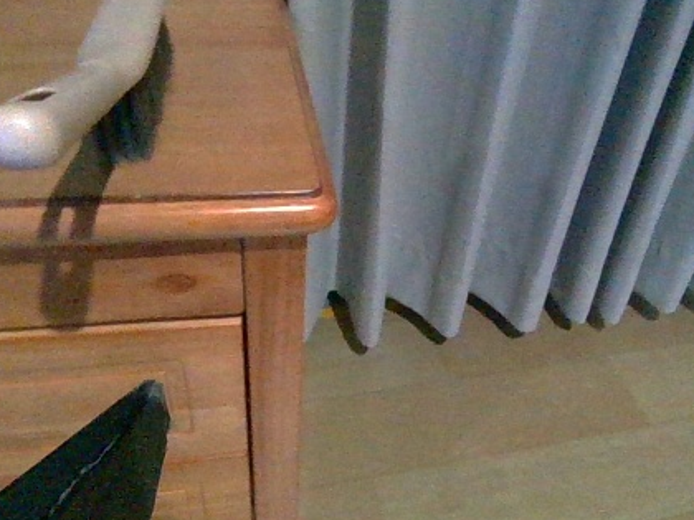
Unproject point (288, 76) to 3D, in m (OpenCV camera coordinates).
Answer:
(-0.043, -0.135, 0.486)

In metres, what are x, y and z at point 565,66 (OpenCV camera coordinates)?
(0.252, -0.223, 0.746)

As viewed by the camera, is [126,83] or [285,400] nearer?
[126,83]

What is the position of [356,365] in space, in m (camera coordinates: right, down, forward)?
(0.013, 0.151, 0.939)

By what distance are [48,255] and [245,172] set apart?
0.116m

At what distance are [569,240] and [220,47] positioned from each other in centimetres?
59.2

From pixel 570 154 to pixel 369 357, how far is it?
39.7cm

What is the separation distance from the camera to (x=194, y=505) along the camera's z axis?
0.546 meters

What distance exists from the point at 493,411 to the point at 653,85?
0.465 metres

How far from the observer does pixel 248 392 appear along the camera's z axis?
0.476m

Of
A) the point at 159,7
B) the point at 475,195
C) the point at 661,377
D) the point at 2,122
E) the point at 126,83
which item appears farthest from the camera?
the point at 661,377

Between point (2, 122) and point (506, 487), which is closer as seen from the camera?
point (2, 122)

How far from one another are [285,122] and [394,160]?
33.8 centimetres

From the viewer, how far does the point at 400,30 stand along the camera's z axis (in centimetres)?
65.7

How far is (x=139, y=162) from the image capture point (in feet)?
1.234

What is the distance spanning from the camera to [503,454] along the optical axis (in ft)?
2.762

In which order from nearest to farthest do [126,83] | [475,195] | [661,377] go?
[126,83] → [475,195] → [661,377]

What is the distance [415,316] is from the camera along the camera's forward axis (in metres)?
1.020

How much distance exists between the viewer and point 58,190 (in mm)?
352

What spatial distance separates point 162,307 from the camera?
40.5cm

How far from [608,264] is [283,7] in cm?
59.1

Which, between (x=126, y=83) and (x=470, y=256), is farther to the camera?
(x=470, y=256)

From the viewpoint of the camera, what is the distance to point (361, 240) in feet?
2.725
